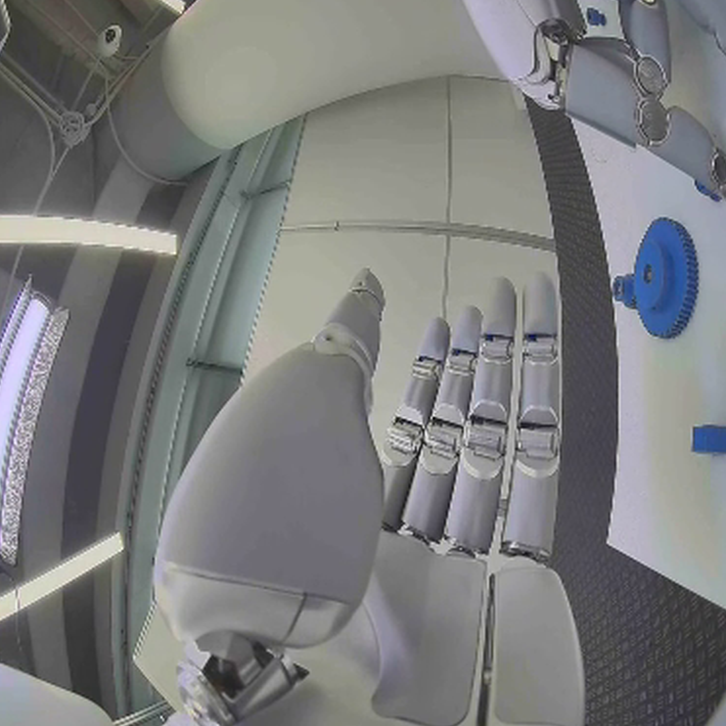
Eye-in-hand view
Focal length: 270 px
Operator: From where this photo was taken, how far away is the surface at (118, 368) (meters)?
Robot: around 1.357 m
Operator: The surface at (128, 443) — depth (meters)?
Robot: around 1.211 m
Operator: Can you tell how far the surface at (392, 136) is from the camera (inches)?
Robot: around 48.9 in
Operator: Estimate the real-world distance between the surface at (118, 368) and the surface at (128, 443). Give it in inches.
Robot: around 18.3 in
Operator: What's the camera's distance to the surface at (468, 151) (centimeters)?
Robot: around 110.3 cm
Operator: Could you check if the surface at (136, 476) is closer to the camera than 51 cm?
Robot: no
